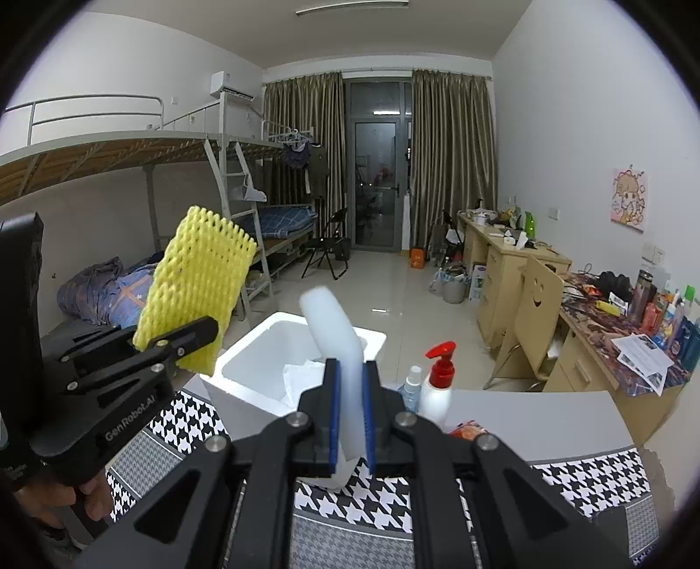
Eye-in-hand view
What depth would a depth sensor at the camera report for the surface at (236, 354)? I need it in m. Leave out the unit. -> 0.31
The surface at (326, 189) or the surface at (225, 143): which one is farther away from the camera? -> surface at (326, 189)
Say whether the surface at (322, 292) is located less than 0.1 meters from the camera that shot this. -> no
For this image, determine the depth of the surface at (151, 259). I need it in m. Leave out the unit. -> 1.85
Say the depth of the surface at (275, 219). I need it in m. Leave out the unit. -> 3.23
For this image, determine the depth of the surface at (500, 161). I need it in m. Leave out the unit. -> 2.77
